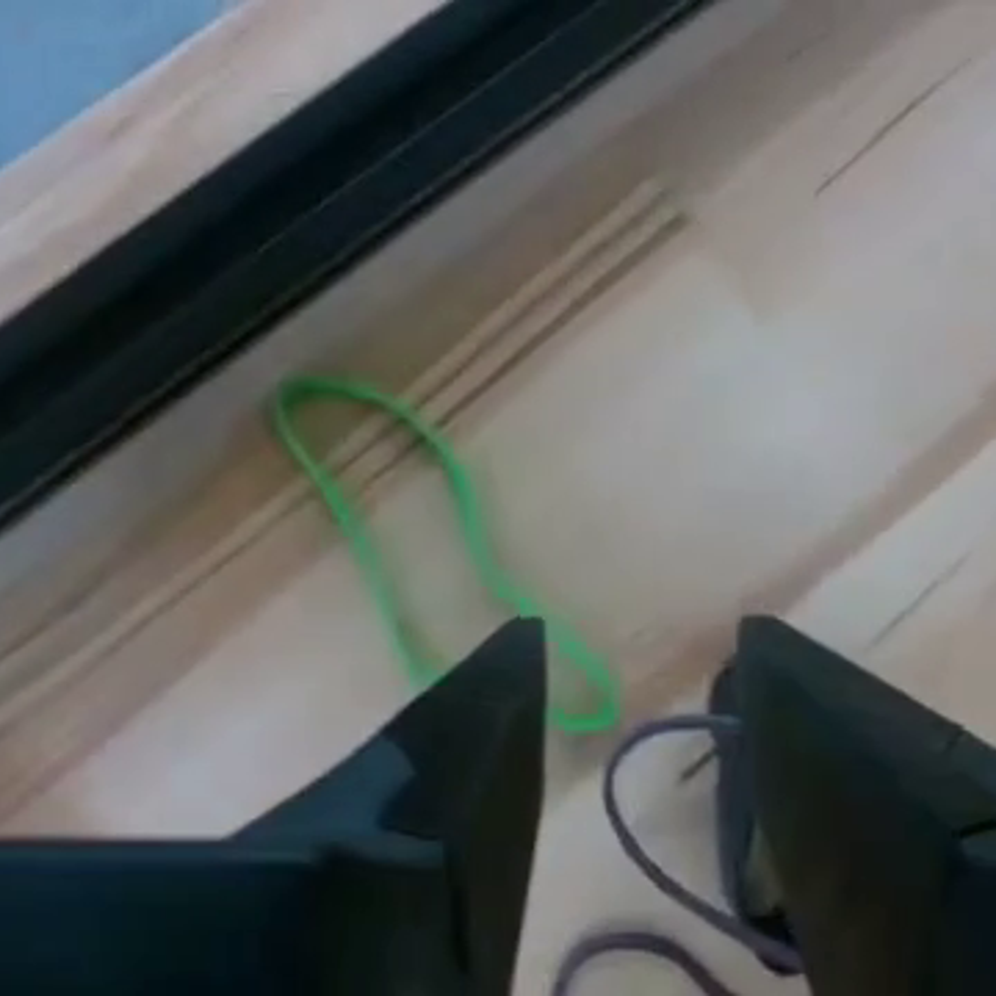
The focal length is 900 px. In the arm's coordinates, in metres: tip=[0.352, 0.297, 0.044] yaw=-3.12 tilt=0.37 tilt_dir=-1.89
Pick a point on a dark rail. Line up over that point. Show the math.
Dark rail: at (153, 308)
Going straight down, the gripper lands at: (593, 612)
Error right in the image ≈ -0.067 m
Error up in the image ≈ 0.048 m
Image right, in the arm's axes = (cos(yaw), sin(yaw)) = (cos(-3.12), sin(-3.12)) = (-1.000, -0.022)
Image up, in the arm's axes = (-sin(yaw), cos(yaw)) = (0.022, -1.000)
Move = error right · image right + error up · image up = -0.067 · (-1.000, -0.022) + 0.048 · (0.022, -1.000) = (0.068, -0.047) m
New position = tip + move = (0.352, 0.297) + (0.068, -0.047) = (0.420, 0.250) m
Distance to move = √(0.068² + (-0.047)²) = 0.083 m
Lined up before moving (within 0.02 m)? 0.083 ≥ 0.02, so no
